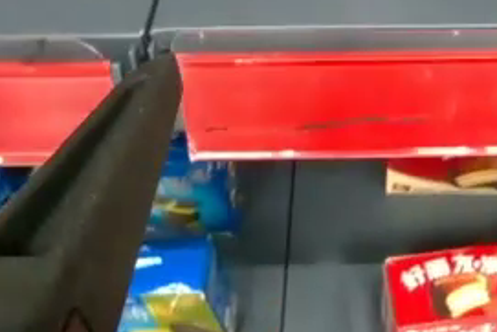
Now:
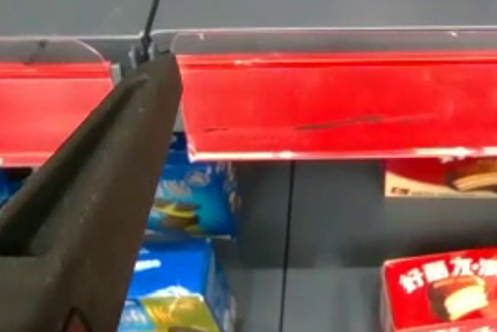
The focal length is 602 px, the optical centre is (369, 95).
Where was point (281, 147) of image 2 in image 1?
[282, 146]
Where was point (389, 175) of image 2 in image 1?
[391, 172]
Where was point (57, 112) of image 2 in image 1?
[57, 111]
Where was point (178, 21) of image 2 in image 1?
[179, 19]
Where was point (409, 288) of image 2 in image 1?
[411, 286]
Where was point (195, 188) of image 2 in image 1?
[196, 184]
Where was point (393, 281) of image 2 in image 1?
[394, 278]
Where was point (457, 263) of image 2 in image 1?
[459, 260]
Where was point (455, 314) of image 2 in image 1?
[457, 311]
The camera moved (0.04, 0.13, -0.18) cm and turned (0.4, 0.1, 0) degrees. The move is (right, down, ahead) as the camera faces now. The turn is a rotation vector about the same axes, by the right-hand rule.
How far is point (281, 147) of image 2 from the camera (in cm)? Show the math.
Same point in image 1: (282, 146)
Lens distortion: small
Without the rotation = (282, 146) rotated by (-0.4, -0.1, 0) degrees = (281, 150)
Shift in y = 150 - 147 = 3 px, too small to triangulate
Estimated depth: about 22.1 cm
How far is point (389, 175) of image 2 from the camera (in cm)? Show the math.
Same point in image 1: (391, 172)
Lens distortion: small
Without the rotation = (391, 172) rotated by (-0.4, -0.1, 0) degrees = (390, 176)
Shift in x = 390 - 389 = 1 px, too small to triangulate
Estimated depth: about 61.5 cm
